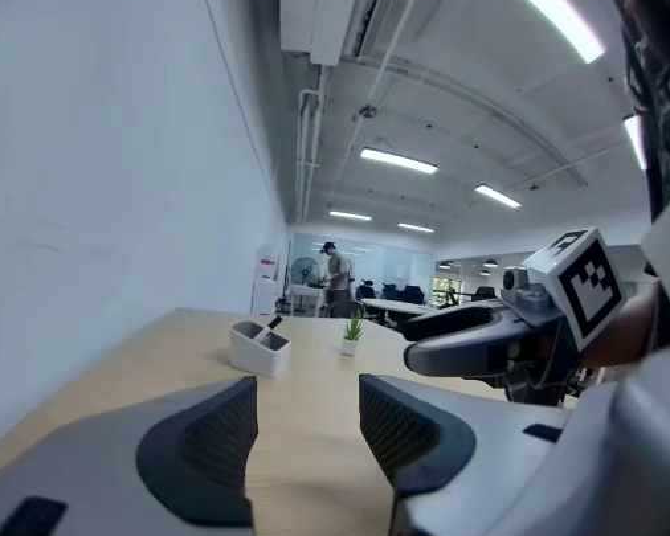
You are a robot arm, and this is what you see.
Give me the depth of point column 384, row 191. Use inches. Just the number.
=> 205.9
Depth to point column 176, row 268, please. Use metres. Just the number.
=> 0.766
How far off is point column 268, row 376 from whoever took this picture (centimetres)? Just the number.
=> 36.2
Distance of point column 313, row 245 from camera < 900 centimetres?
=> yes
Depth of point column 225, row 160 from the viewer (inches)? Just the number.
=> 45.8
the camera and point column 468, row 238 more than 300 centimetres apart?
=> yes
